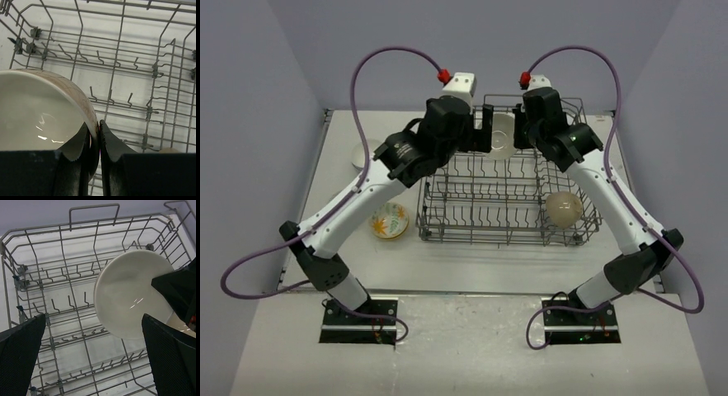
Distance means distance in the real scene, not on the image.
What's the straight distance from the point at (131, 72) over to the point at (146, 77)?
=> Around 4.2 cm.
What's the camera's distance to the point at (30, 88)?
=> 14.4 cm or so.
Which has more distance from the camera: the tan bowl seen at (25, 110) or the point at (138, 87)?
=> The point at (138, 87) is farther.
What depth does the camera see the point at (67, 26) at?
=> 47.4 cm.
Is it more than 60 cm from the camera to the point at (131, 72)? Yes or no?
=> No.
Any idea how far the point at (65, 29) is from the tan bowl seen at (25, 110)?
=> That's roughly 38.2 cm.
